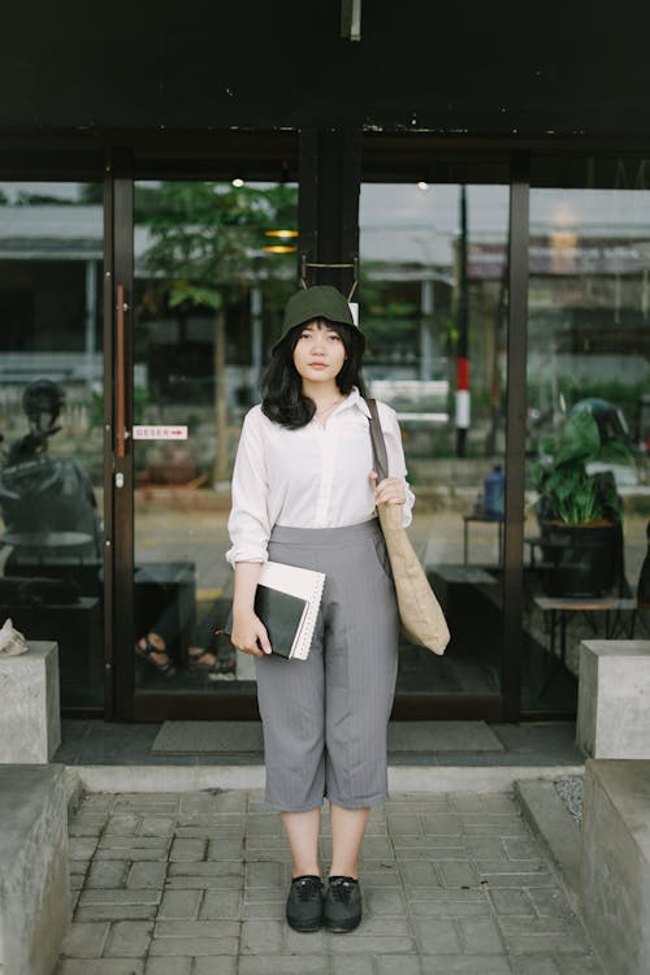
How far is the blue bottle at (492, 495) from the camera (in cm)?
687.1
